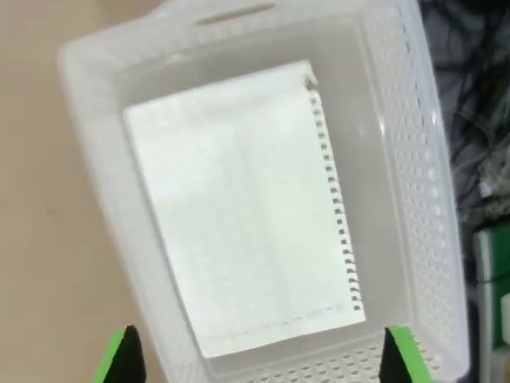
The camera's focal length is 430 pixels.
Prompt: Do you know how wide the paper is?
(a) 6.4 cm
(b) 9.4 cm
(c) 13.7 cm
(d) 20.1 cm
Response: c

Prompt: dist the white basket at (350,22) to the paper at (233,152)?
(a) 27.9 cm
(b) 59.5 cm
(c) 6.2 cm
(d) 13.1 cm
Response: d

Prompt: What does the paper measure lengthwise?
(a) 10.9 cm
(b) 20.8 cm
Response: b

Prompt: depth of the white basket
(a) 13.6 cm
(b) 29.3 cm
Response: b

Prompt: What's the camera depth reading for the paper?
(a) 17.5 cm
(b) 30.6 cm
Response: b

